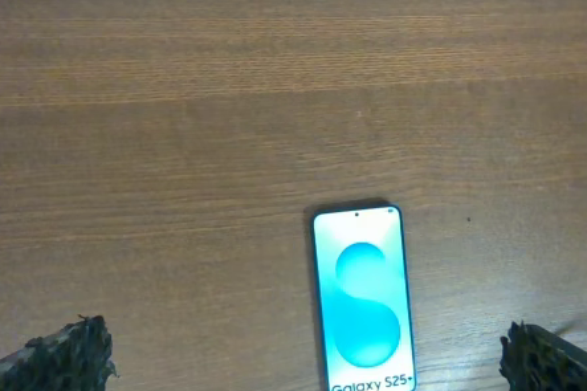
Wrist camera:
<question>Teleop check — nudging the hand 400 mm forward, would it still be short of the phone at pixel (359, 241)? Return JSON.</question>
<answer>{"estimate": false}</answer>
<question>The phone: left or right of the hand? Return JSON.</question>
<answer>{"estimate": "right"}</answer>
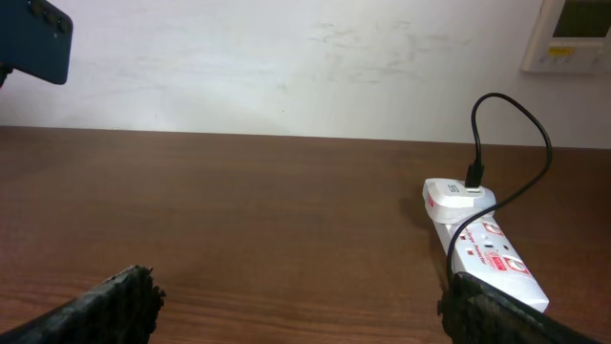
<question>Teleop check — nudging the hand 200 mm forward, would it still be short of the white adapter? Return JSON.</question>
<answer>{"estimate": false}</answer>
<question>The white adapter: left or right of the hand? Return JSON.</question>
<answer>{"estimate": "right"}</answer>
